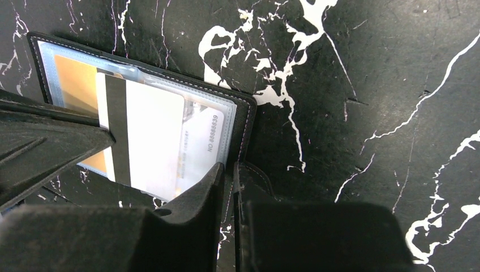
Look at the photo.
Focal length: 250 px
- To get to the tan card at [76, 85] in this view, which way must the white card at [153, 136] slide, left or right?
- Left
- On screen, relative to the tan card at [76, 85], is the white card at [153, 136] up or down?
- Down
